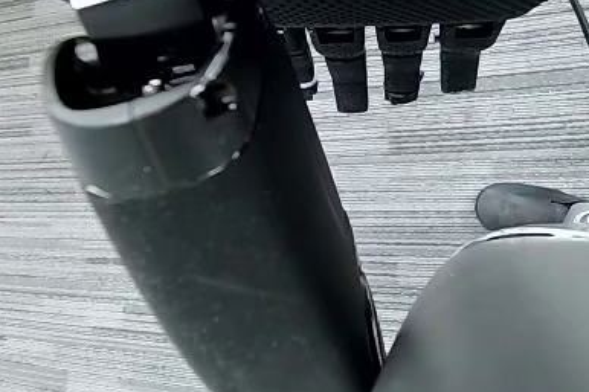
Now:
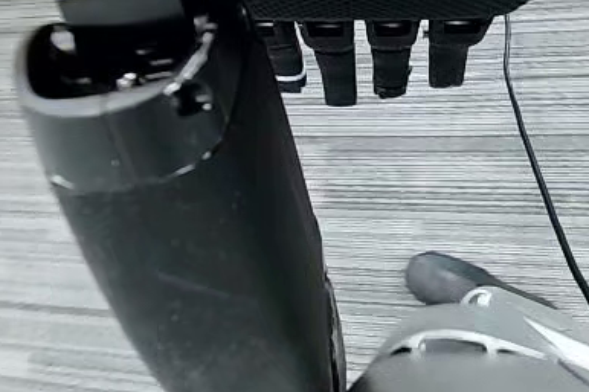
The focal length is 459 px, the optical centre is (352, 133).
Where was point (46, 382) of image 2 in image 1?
[138, 330]
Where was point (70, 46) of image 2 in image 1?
on the gripper
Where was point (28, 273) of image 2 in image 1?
hidden
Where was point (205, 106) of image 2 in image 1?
on the gripper
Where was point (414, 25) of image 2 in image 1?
on the gripper
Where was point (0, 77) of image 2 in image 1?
hidden
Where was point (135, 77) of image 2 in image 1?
on the gripper
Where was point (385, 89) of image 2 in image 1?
on the gripper
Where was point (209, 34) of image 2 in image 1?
on the gripper
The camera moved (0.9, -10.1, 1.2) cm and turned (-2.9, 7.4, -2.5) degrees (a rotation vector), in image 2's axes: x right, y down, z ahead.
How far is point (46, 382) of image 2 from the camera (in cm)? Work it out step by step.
Same point in image 1: (138, 330)
Lens distortion: small
Corrected for the turn = (138, 330) rotated by (2.9, -7.4, 2.5) degrees = (58, 305)
Parallax in y = 305 - 382 = -77 px
Pixels from centre = 305 - 133 = 172 px
Depth = (focal length * move down - pixels from centre * move ahead) / parallax = (459 * (-10.1) - 172 * 1.2) / (-77) = (-4635.9 - 206.4) / (-77) = -4842.3 / (-77) = 62.9 cm
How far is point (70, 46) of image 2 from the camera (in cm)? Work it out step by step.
Same point in image 1: it moves with the camera, so can't triangulate
Estimated depth ~ 6.3 cm
